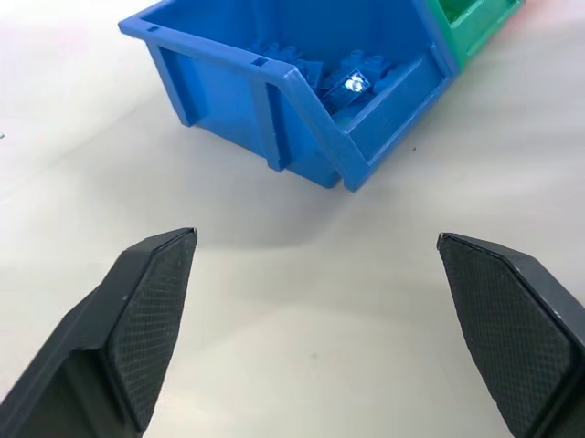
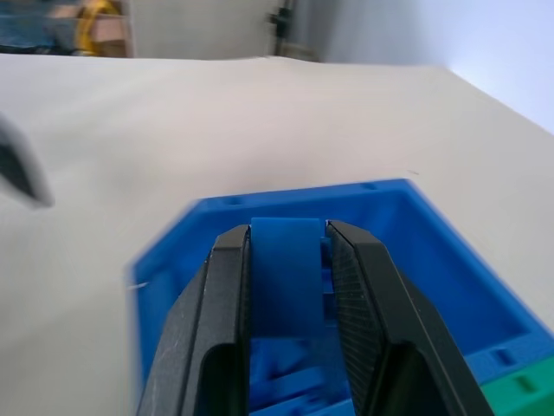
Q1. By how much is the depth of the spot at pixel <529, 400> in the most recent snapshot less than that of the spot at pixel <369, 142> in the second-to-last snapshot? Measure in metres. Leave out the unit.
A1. 0.056

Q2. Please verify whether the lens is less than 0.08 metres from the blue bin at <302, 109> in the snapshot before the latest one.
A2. no

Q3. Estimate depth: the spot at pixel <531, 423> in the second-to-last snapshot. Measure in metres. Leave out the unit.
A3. 0.064

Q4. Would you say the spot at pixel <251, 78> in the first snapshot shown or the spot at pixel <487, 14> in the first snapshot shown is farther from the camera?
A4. spot at pixel <487, 14> in the first snapshot shown

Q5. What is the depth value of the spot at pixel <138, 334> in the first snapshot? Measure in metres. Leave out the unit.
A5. 0.065

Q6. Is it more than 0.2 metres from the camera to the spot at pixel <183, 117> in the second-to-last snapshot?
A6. yes

